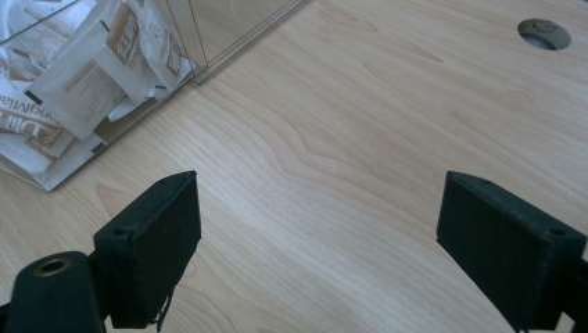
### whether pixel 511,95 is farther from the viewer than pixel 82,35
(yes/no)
yes

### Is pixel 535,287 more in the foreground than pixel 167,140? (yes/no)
yes

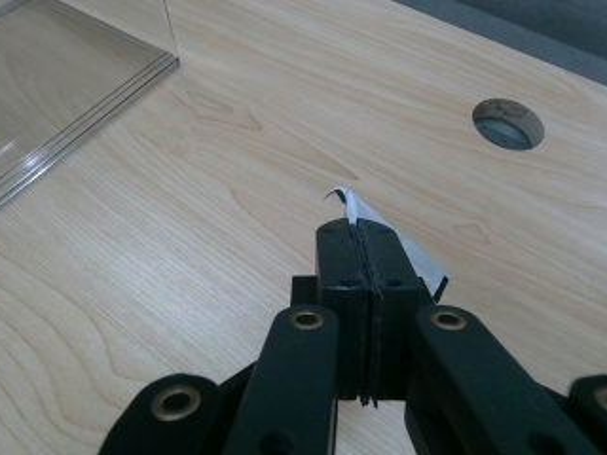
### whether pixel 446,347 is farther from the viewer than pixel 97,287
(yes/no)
no

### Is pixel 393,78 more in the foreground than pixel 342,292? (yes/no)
no

